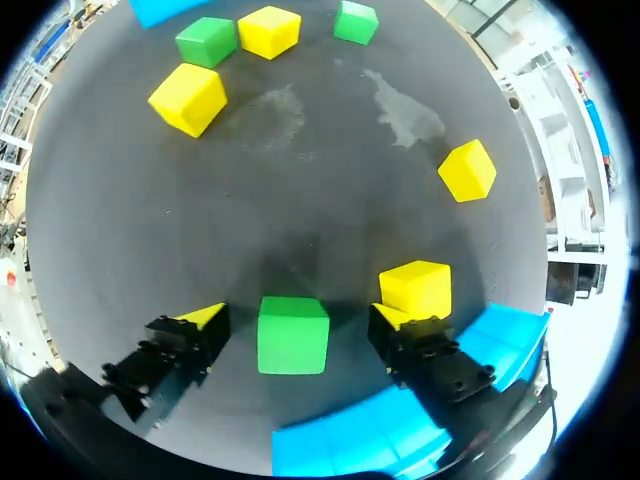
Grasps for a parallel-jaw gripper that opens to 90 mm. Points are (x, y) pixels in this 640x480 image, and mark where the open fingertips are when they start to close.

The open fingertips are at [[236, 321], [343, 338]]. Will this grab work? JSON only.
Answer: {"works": true}

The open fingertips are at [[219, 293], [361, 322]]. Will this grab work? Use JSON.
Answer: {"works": true}

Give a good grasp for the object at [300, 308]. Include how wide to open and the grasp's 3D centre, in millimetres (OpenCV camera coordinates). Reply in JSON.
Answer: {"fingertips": [[241, 320], [339, 327]], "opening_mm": 50, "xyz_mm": [-8, 46, 98]}

